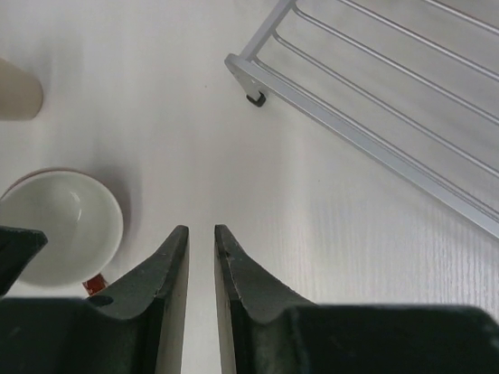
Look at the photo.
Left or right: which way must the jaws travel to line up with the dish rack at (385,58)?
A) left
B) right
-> B
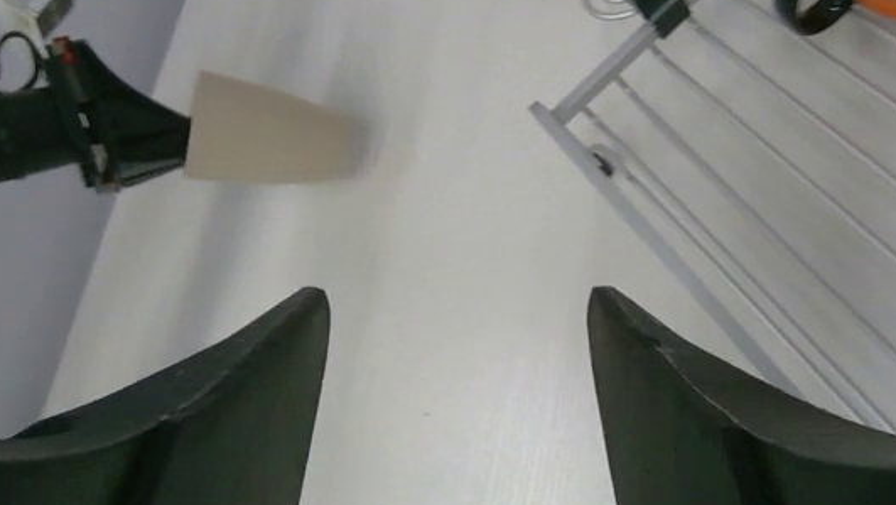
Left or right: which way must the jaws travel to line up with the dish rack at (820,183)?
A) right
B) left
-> A
